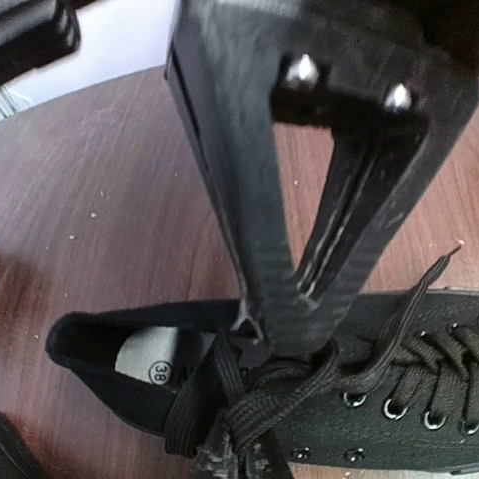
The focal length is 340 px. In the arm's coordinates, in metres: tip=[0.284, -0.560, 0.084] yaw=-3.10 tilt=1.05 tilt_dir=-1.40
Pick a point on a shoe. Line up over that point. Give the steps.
Shoe: pixel (430, 383)
Spot straight below the gripper: (272, 434)
Gap right in the picture ≈ 0.066 m
Gap up in the picture ≈ 0.008 m
Picture right, in the arm's axes = (cos(yaw), sin(yaw)) = (cos(-3.10), sin(-3.10)) = (-0.999, -0.042)
Picture up, in the arm's axes = (-sin(yaw), cos(yaw)) = (0.042, -0.999)
Move = gap right · picture right + gap up · picture up = 0.066 · (-0.999, -0.042) + 0.008 · (0.042, -0.999) = (-0.066, -0.011) m
New position = tip + move = (0.284, -0.560) + (-0.066, -0.011) = (0.218, -0.571) m
Distance to move = √((-0.066)² + (-0.011)²) = 0.067 m
Lined up to begin with (within 0.02 m)? 0.067 ≥ 0.02, so no
